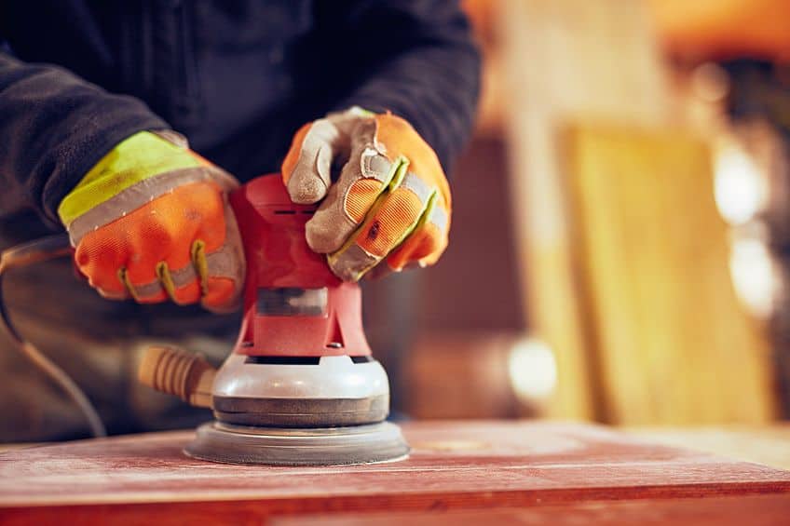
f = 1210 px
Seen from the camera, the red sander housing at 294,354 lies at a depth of 85.4 centimeters.
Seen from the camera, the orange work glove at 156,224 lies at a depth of 81.0 centimeters.
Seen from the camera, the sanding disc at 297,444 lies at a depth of 83.4 centimeters.
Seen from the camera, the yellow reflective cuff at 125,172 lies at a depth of 81.7 centimeters.
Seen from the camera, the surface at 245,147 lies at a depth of 114.9 centimeters.
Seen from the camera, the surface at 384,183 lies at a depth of 81.5 centimeters.
